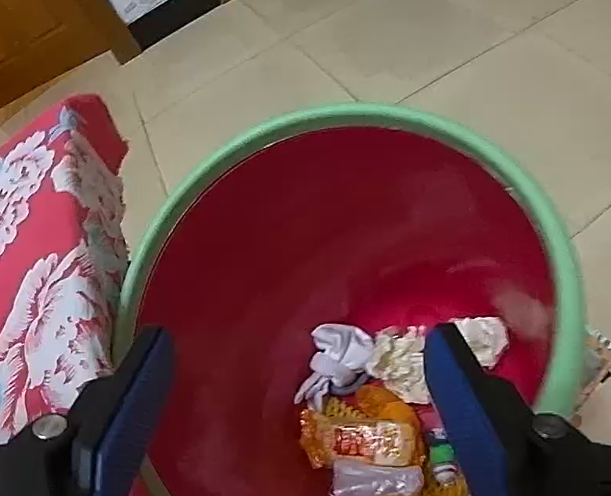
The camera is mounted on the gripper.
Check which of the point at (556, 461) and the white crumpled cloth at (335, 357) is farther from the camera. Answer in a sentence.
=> The white crumpled cloth at (335, 357) is the more distant one.
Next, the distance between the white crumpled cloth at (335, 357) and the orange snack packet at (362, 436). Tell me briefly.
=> 2.9 in or so.
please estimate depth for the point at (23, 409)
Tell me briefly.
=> 8.0 in.
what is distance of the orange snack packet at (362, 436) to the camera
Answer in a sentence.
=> It's 14.5 in away.
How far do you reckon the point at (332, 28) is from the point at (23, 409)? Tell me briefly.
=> Around 52.0 in.
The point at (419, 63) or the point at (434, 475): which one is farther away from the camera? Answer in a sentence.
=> I'd go with the point at (419, 63).
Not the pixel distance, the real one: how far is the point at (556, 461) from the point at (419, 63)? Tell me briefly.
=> Somewhere around 45.1 in.
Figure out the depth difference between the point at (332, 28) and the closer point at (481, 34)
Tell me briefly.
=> 8.4 in more distance.
